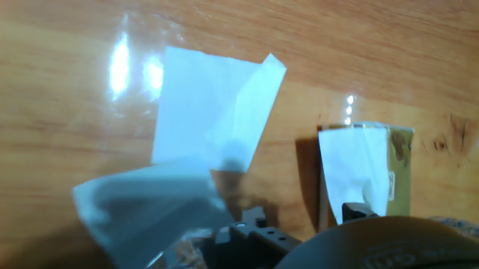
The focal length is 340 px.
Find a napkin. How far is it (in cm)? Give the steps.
Position in the image: (220, 89)
Opposite edges: (213, 168), (224, 57)
Size in pixels = √((224 − 213)² + (168 − 57)²) = 112 px
True size ≈ 11.6 cm
Depth = focal length × true size ÷ size in pixels = 340 × 11.6 ÷ 112 = 35.2 cm
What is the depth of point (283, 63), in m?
0.375
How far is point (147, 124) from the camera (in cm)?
33.1
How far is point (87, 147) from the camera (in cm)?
31.5
